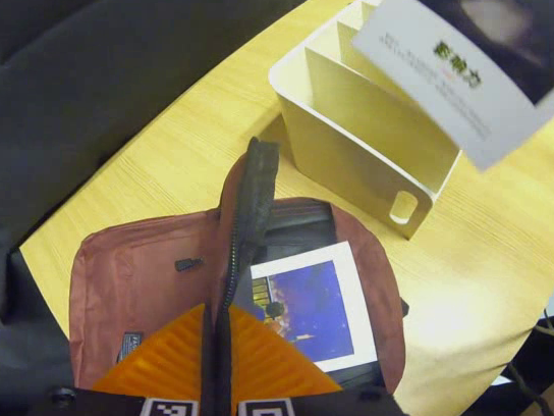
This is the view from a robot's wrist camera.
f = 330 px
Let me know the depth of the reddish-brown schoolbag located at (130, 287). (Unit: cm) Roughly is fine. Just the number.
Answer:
34
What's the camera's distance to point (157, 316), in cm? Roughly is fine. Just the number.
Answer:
32
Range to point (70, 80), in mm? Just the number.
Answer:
354
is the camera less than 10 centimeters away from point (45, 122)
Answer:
nope
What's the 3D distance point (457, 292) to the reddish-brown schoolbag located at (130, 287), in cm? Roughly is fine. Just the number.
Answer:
42
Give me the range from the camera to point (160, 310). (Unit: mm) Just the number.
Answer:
324
